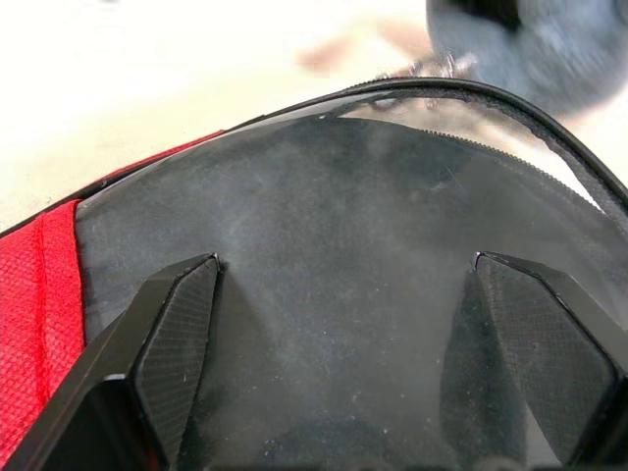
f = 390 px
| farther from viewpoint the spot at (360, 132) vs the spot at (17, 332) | the spot at (360, 132) |
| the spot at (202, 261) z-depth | 9.3 cm |
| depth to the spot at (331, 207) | 11.6 cm |
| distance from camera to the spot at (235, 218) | 11.1 cm |
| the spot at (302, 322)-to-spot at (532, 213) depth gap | 2.2 cm |
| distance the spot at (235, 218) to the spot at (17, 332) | 5.8 cm |
